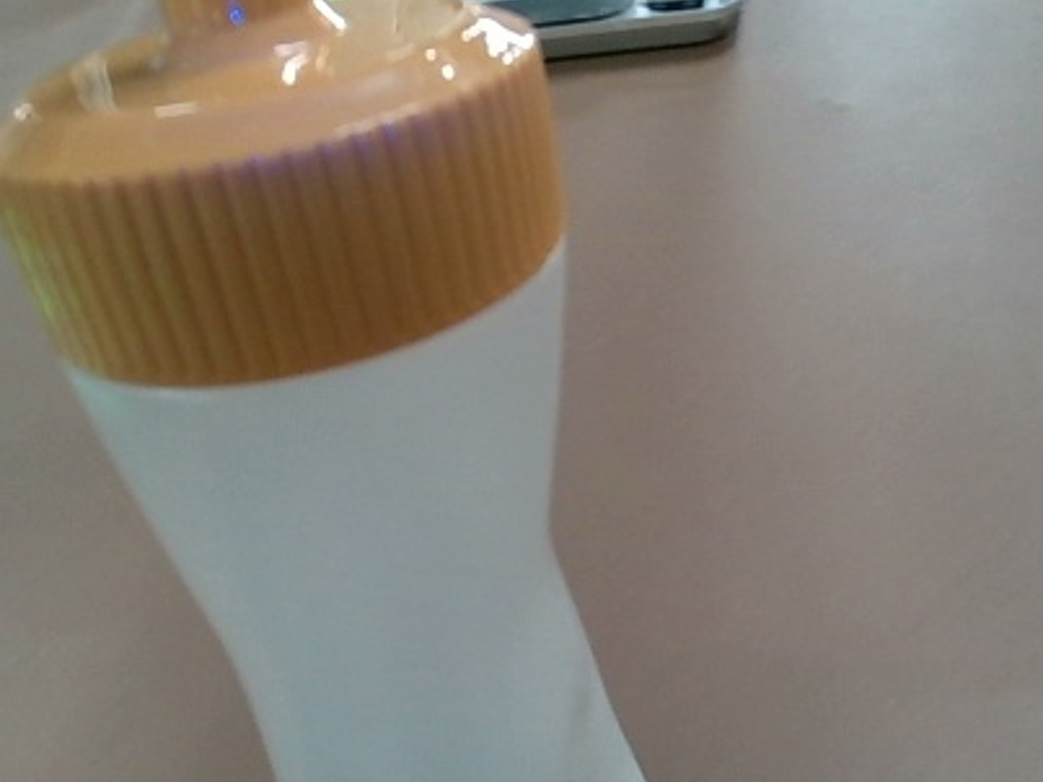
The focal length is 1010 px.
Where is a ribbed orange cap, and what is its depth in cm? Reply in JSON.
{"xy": [296, 190], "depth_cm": 6.9}
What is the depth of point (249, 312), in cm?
7.3
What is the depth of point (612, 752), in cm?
22.6
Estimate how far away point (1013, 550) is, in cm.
24.7
